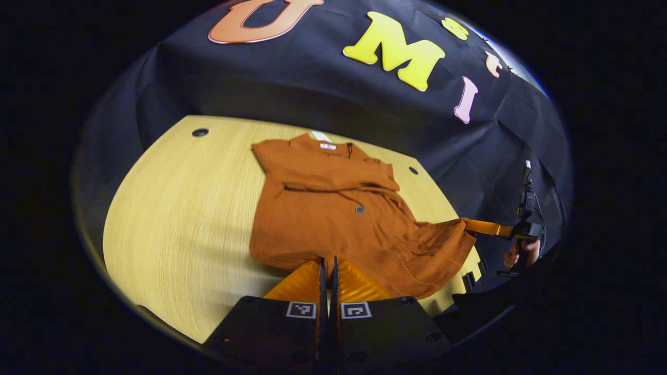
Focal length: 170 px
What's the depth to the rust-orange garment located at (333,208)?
Maybe 352 mm.
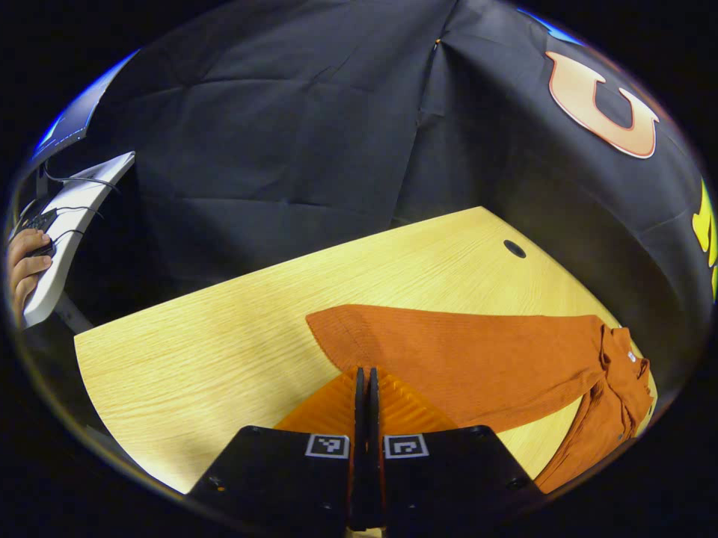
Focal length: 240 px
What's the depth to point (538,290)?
Maybe 294 mm.
